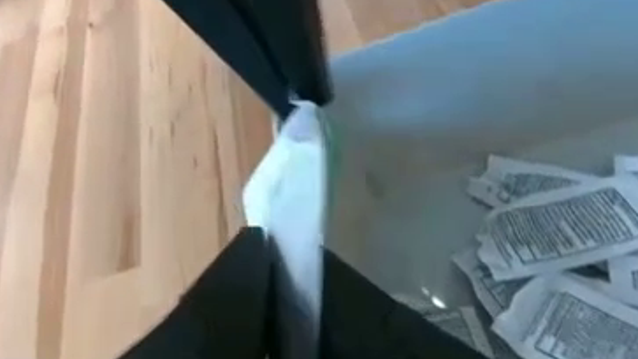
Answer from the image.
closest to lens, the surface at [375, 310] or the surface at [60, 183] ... surface at [375, 310]
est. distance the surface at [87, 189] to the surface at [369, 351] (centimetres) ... 28.1
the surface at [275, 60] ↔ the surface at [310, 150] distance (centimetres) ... 2.2
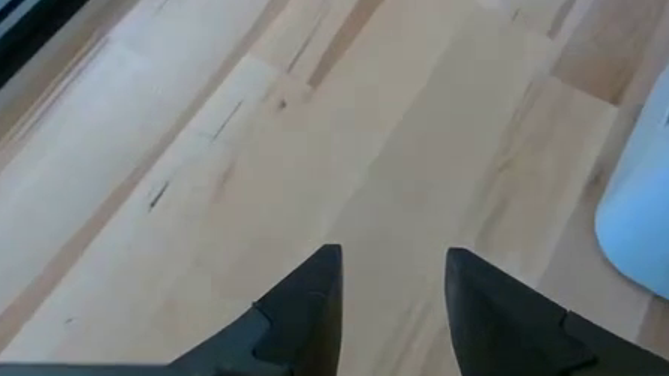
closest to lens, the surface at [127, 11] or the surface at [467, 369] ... surface at [467, 369]
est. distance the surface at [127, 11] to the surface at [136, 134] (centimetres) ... 7.7
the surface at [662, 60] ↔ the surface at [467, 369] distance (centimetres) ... 23.4
